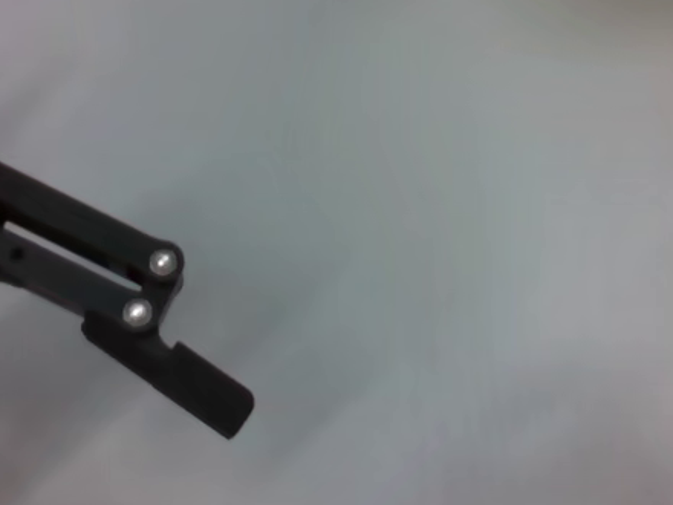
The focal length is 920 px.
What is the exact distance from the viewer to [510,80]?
0.821ft

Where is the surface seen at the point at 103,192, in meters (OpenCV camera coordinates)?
(-0.064, -0.017, 0.258)

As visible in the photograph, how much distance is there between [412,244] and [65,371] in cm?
9.7

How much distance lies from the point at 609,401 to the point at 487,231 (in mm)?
52

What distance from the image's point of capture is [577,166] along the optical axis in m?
0.24

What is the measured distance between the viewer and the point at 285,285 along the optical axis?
24.4 cm

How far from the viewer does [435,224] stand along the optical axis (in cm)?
24.3

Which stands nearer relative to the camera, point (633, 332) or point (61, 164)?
point (633, 332)

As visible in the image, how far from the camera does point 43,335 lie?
0.25 meters

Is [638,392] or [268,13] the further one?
[268,13]

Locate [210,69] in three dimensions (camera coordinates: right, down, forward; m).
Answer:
(-0.036, -0.052, 0.264)

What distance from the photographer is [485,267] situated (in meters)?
0.24

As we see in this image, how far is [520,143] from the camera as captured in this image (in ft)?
0.81

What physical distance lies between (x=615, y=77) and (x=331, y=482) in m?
0.13

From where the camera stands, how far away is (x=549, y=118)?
9.68 inches

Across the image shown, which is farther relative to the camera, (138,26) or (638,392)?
(138,26)

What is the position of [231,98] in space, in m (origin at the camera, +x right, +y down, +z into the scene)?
(-0.030, -0.043, 0.261)

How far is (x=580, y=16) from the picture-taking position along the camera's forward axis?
0.25 m

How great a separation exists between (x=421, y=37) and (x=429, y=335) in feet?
0.28

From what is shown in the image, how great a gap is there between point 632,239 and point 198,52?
131 millimetres
